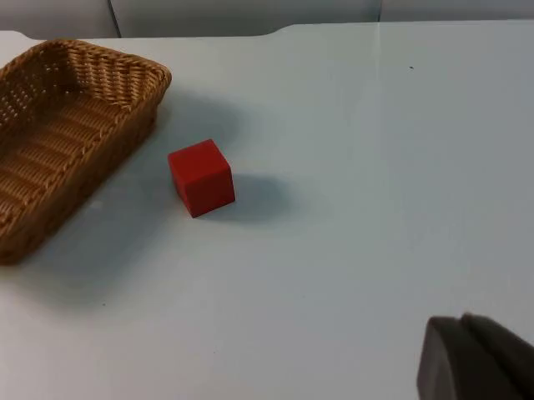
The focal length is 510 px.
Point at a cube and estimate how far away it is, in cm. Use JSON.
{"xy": [201, 177], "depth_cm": 47.7}
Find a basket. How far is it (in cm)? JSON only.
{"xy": [58, 134], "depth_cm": 60.3}
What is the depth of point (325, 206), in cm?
51.4
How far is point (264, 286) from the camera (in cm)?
45.4
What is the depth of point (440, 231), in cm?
48.6
